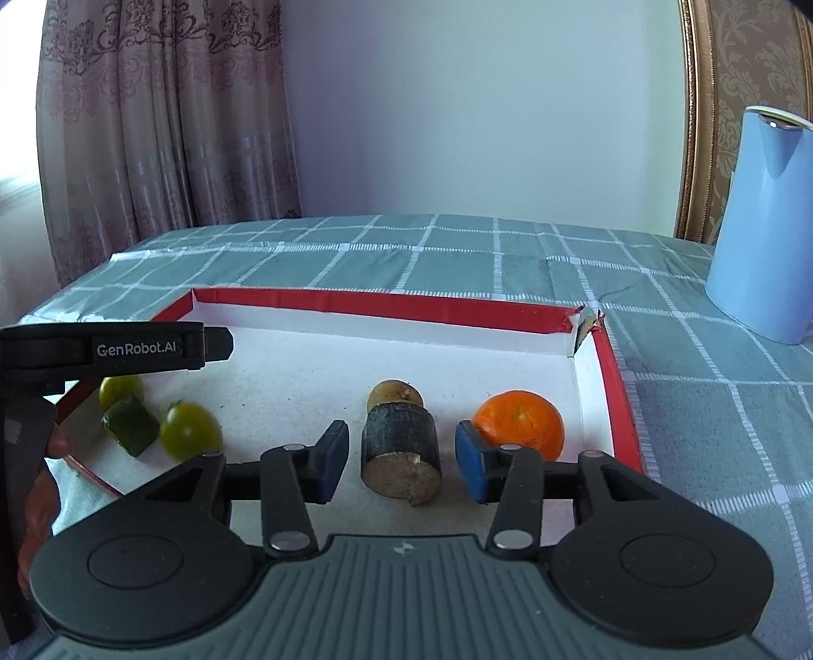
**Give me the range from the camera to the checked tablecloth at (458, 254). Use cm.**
41.7 centimetres.

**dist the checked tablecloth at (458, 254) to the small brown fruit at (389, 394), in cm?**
27.2 centimetres.

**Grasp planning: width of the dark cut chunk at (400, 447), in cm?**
3.2 centimetres.

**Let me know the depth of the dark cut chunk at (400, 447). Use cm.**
14.8 centimetres.

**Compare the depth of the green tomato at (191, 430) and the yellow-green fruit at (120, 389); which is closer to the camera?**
The green tomato.

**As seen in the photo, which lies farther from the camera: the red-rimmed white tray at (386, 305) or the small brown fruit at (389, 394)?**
The red-rimmed white tray.

